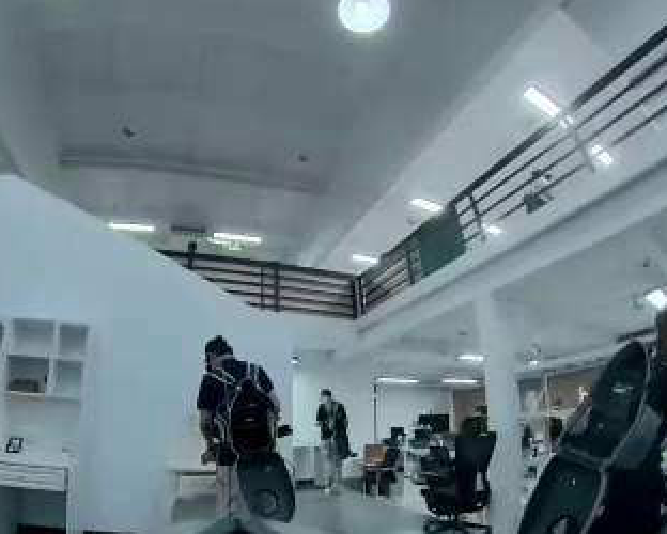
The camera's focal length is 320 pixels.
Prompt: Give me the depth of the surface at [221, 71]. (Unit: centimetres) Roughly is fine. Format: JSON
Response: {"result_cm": 470}

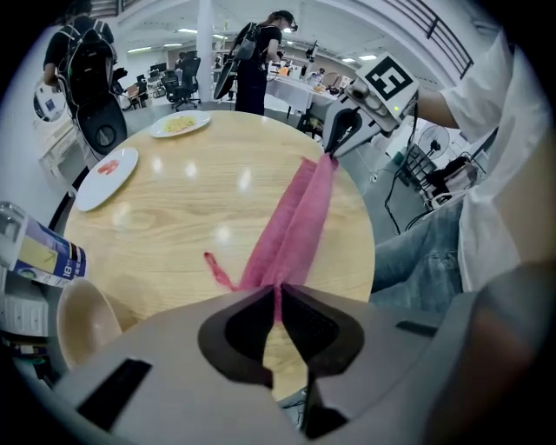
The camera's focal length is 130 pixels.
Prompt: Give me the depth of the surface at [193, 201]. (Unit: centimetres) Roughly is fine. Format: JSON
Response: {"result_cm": 15}

